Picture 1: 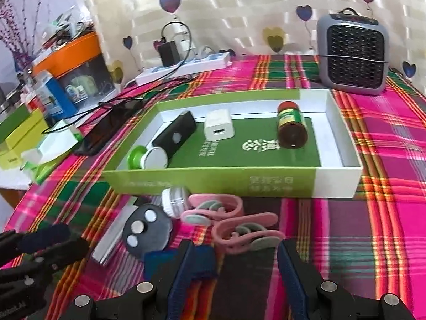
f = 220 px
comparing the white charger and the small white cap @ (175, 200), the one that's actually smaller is the small white cap.
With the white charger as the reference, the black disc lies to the left in the picture.
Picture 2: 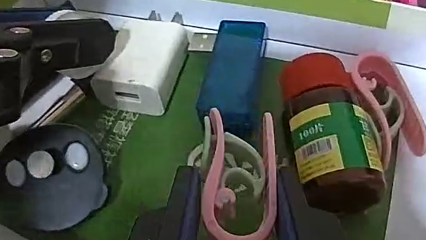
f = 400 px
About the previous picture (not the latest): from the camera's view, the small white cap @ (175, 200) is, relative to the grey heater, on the left.
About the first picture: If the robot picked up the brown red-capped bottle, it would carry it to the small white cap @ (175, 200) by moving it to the left in the frame.
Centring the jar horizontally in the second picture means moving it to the left.
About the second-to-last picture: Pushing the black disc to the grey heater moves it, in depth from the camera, farther
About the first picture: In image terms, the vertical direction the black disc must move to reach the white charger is up.
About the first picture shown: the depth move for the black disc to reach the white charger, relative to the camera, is farther
